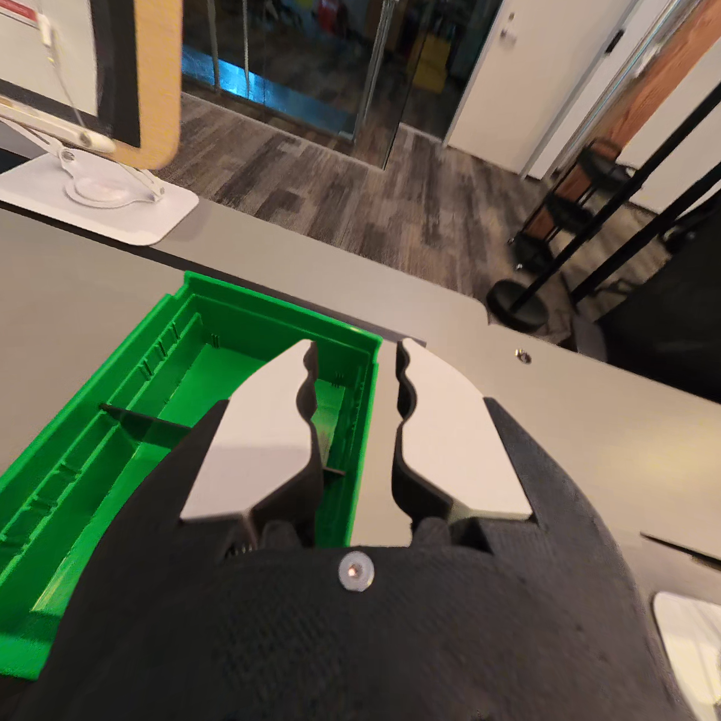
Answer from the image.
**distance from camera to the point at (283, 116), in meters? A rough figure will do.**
2.52 meters

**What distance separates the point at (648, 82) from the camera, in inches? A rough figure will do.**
71 inches

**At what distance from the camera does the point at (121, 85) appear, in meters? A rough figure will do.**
0.30 meters

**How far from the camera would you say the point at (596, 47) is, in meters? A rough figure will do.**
2.63 meters

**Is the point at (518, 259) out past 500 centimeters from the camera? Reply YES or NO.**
NO

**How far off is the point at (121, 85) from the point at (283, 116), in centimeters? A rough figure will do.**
287 centimeters

